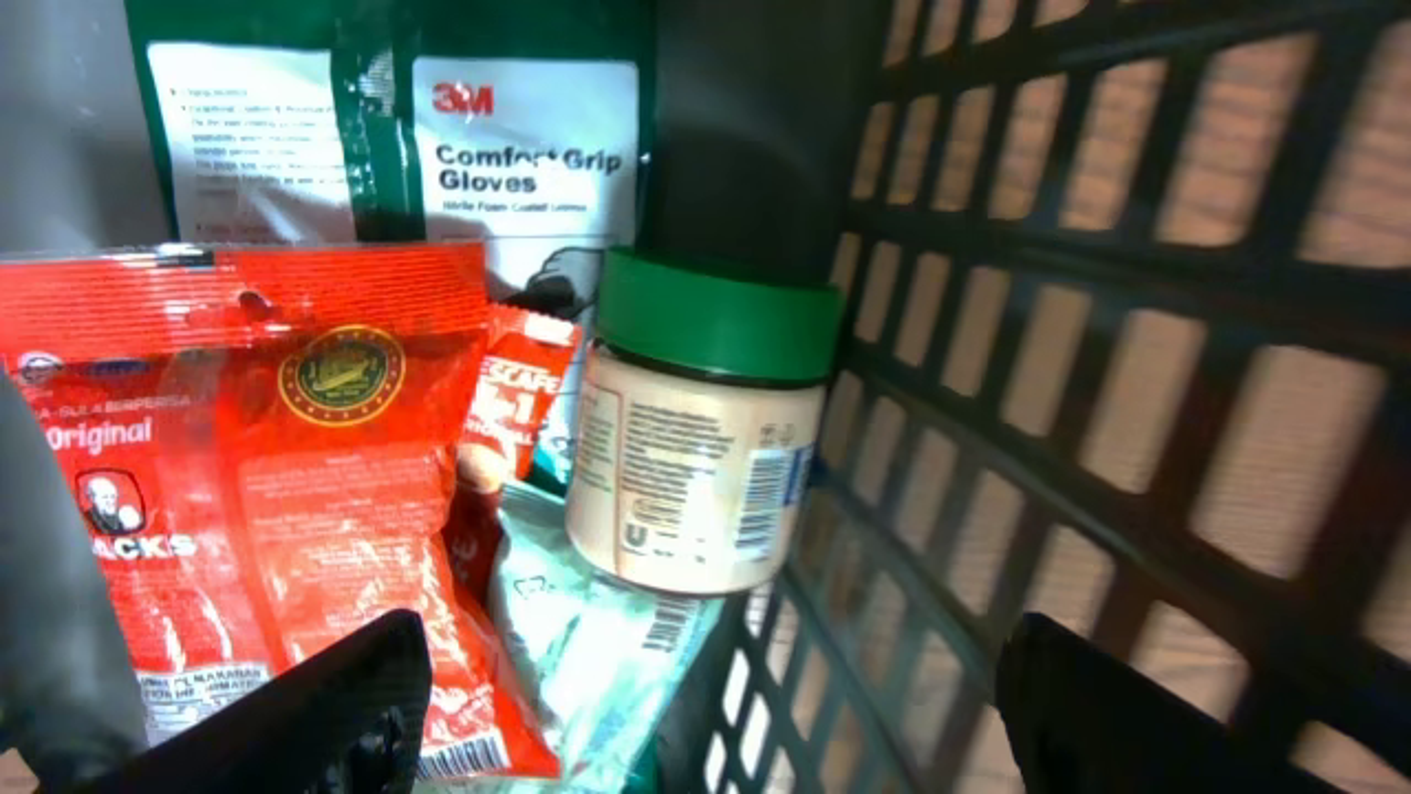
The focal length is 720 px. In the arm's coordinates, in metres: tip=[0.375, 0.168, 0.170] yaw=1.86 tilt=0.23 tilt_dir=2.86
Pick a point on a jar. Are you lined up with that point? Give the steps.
Jar: at (695, 431)
Spot straight below the gripper: (663, 443)
Gap right in the image ≈ 0.008 m
Gap up in the image ≈ 0.003 m
Image right, in the arm's axes = (cos(yaw), sin(yaw)) = (cos(1.86), sin(1.86)) = (-0.285, 0.958)
Image up, in the arm's axes = (-sin(yaw), cos(yaw)) = (-0.958, -0.285)
Move = gap right × image right + gap up × image up = 0.008 × (-0.285, 0.958) + 0.003 × (-0.958, -0.285) = (-0.005, 0.007) m
Goal = tip + move = (0.375, 0.168) + (-0.005, 0.007) = (0.370, 0.175) m
Distance to move = √((-0.005)² + 0.007²) = 0.009 m
Lined up (within 0.02 m)? 0.009 < 0.02, so yes
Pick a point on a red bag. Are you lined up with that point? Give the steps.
Red bag: at (243, 486)
Spot straight below the gripper: (663, 443)
Gap right in the image ≈ -0.103 m
Gap up in the image ≈ -0.010 m
Image right, in the arm's axes = (cos(yaw), sin(yaw)) = (cos(1.86), sin(1.86)) = (-0.285, 0.958)
Image up, in the arm's axes = (-sin(yaw), cos(yaw)) = (-0.958, -0.285)
Move = gap right × image right + gap up × image up = -0.103 × (-0.285, 0.958) + (-0.010) × (-0.958, -0.285) = (0.039, -0.096) m
Goal = tip + move = (0.375, 0.168) + (0.039, -0.096) = (0.414, 0.072) m
Distance to move = √(0.039² + (-0.096)²) = 0.104 m
Lined up (within 0.02 m)? 0.104 ≥ 0.02, so no
